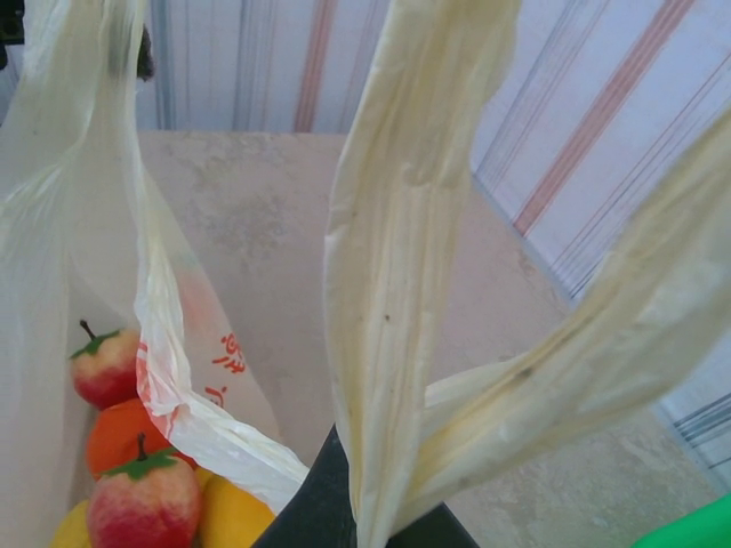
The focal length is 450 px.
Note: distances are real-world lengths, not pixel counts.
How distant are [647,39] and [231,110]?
583mm

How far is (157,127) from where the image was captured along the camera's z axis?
701 mm

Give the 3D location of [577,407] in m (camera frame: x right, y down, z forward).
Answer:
(0.043, 0.027, 0.090)

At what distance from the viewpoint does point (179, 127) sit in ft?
2.343

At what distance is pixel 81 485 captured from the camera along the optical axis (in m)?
0.322

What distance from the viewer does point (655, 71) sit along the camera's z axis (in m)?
0.518

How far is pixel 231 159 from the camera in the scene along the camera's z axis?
628 millimetres

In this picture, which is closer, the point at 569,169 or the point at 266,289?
the point at 266,289

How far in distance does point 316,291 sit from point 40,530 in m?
0.304

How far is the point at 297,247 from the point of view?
1.789 ft

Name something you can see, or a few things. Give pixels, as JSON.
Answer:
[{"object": "fake fruits", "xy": [126, 440]}]

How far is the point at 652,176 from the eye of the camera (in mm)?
532

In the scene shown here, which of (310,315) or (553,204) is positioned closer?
(310,315)

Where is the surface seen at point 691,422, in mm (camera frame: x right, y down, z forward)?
(381, 176, 517)

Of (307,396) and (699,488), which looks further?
(699,488)

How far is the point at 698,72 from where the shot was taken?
479 millimetres

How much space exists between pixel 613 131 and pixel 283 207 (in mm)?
433

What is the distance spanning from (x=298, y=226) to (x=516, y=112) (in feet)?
1.320
